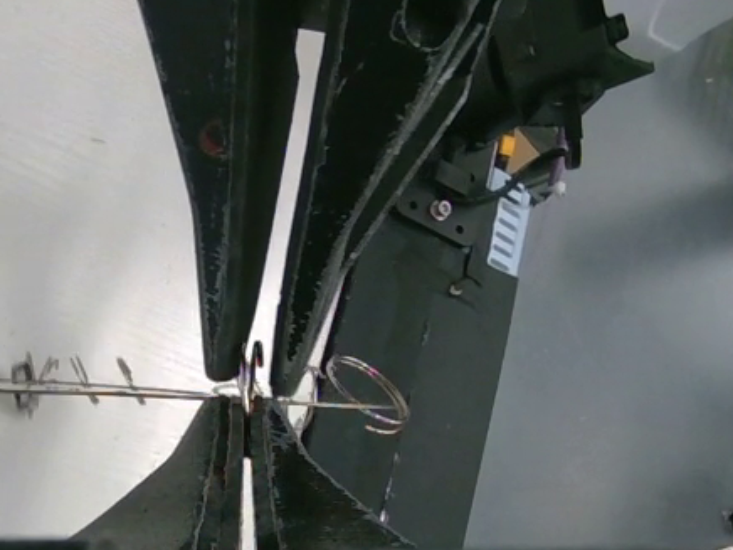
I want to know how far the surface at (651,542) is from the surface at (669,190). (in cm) 28.6
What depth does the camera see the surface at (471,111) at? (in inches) 19.7
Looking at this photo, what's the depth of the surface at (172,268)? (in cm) 39.9
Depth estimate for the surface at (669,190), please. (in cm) 65.6
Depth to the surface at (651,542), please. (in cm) 56.9
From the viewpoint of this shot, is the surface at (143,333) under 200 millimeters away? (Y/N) N
